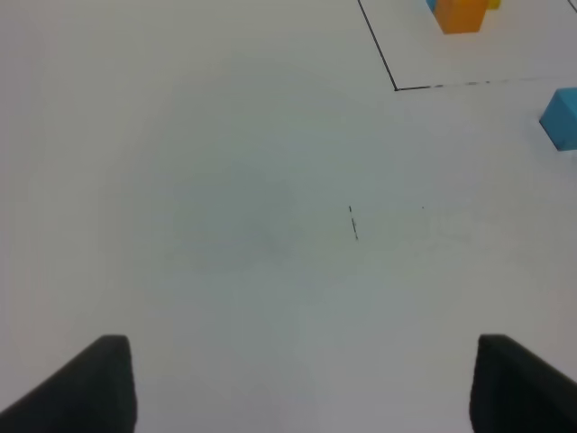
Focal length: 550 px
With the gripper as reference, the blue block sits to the right.
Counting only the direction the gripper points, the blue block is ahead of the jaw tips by 0.373 meters.
